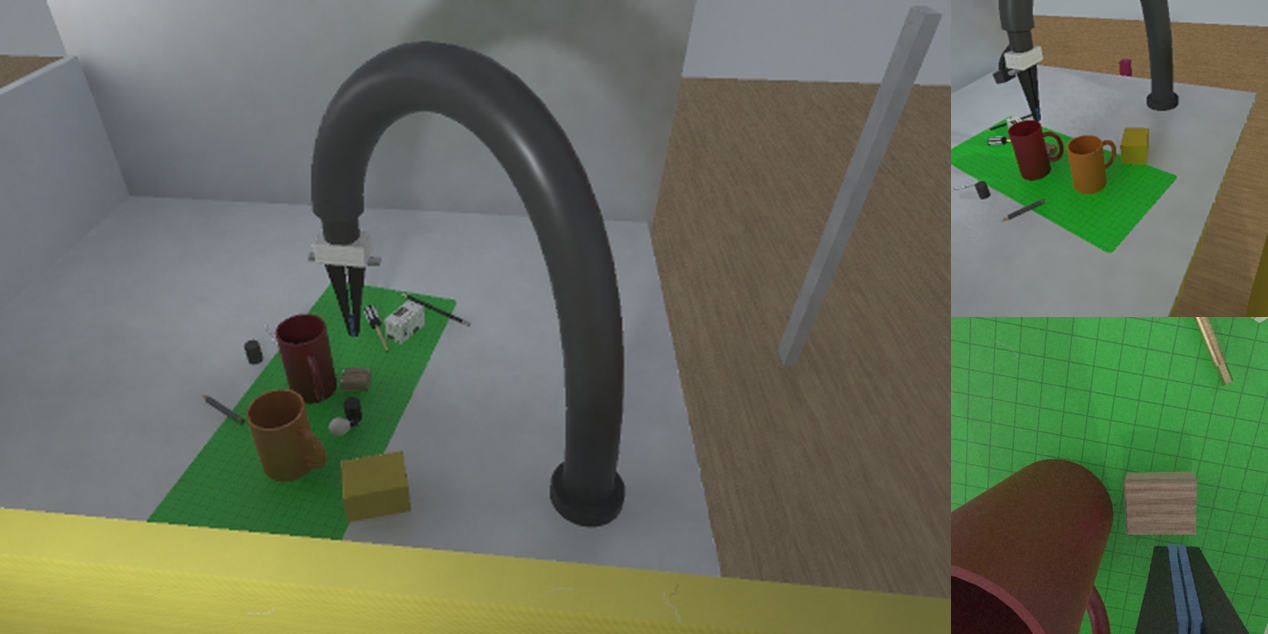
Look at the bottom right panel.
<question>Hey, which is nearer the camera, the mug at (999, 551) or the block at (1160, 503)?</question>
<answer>The mug.</answer>
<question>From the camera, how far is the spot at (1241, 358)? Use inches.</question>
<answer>I'd say 6.2 in.</answer>
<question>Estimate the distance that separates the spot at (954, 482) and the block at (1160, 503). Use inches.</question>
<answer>Looks like 4.9 in.</answer>
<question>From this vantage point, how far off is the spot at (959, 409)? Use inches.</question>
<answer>7.4 in, roughly.</answer>
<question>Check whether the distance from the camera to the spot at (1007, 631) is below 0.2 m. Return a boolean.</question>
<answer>True</answer>
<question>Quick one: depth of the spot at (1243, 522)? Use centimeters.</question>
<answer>I'd estimate 18.0 cm.</answer>
